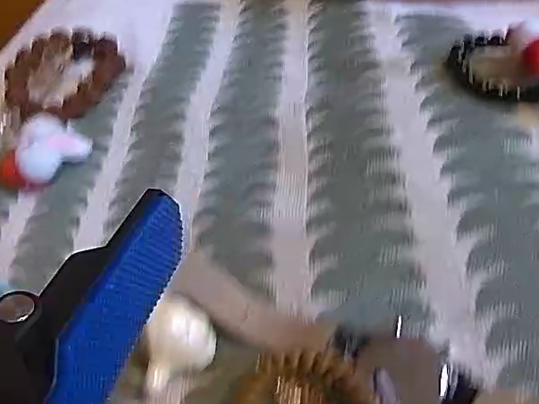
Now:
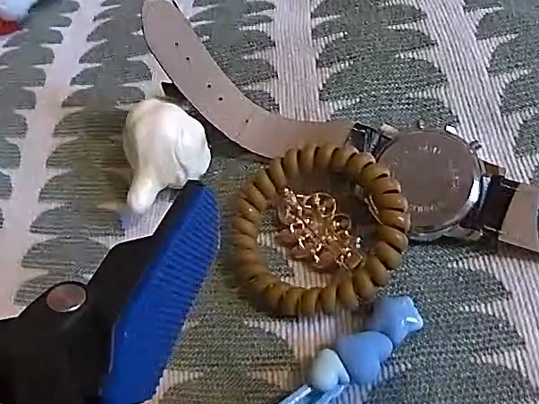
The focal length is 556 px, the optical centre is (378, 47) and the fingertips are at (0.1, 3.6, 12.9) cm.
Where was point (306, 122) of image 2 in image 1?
[297, 318]
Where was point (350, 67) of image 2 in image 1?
[339, 262]
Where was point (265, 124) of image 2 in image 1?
[261, 318]
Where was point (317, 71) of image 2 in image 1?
[310, 265]
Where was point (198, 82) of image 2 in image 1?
[204, 271]
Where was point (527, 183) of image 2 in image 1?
[493, 386]
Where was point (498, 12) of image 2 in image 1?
[481, 202]
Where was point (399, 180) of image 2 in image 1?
[374, 381]
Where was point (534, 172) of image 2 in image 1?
[501, 372]
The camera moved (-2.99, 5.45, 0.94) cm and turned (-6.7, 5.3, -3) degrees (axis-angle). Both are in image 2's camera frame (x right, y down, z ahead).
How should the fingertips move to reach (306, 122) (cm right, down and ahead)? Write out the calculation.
Match in image 1: (297, 318)
Lens distortion: too large to triangulate
Estimated depth ≈ 19.8 cm
Right of the camera = (x - centre x) · depth / focal length = (306 - 378) · 19.8 / 556 = -2.6 cm
Down from the camera = (y - centre y) · depth / focal length = (122 - 47) · 19.8 / 556 = 2.7 cm
Offset = (right, down, depth) - fingertips = (-2.6, 2.7, 19.8) - (0.1, 3.6, 12.9) = (-2.7, -0.9, 6.9) cm
If I closed now, would that point be between the fingertips? no
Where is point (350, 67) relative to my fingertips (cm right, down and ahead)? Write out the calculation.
Match in image 1: (339, 262)
Lens distortion: too large to triangulate
Estimated depth ≈ 21.3 cm
Right of the camera = (x - centre x) · depth / focal length = (350 - 378) · 21.3 / 556 = -1.1 cm
Down from the camera = (y - centre y) · depth / focal length = (67 - 47) · 21.3 / 556 = 0.8 cm
Offset = (right, down, depth) - fingertips = (-1.1, 0.8, 21.3) - (0.1, 3.6, 12.9) = (-1.2, -2.8, 8.4) cm
If I closed now, would that point be between the fingertips? no
